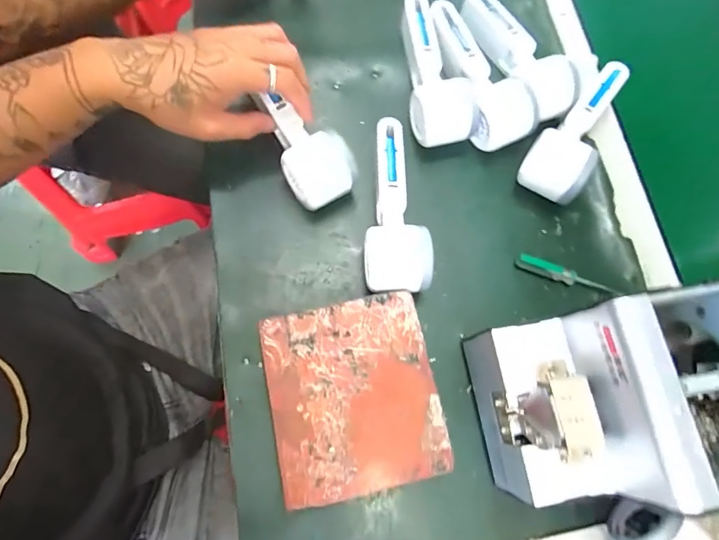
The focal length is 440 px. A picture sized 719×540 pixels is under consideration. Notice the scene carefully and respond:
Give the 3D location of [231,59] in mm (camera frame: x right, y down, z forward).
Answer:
(-97, -159, 330)

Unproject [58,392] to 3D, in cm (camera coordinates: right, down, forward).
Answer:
(-25.5, 10.4, 37.1)

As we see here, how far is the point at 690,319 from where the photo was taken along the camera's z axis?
1.054ft

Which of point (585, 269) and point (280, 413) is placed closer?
point (280, 413)

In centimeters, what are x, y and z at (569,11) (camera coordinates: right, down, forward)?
(25.9, -31.8, 53.8)

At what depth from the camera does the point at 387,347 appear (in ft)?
1.166

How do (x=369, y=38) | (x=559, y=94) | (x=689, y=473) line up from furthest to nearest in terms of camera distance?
(x=369, y=38) > (x=559, y=94) > (x=689, y=473)

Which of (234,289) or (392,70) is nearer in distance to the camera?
(234,289)

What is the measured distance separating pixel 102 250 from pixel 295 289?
3.060 feet

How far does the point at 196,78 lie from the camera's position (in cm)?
33.0

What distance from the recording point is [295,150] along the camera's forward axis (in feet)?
1.319

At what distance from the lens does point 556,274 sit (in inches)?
16.51

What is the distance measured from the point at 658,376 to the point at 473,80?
31.1 cm

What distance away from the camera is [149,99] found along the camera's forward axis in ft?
1.098

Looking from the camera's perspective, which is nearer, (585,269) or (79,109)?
(79,109)

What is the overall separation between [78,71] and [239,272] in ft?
0.648

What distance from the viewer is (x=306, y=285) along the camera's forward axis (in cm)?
40.9

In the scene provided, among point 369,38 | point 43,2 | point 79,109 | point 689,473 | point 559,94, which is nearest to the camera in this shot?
point 689,473

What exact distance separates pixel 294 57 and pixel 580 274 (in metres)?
0.332

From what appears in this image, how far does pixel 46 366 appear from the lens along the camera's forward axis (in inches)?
14.81

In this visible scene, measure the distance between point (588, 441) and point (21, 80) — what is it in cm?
47.3

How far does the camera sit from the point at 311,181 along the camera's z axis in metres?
0.403

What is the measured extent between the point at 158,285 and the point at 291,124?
27.6 centimetres
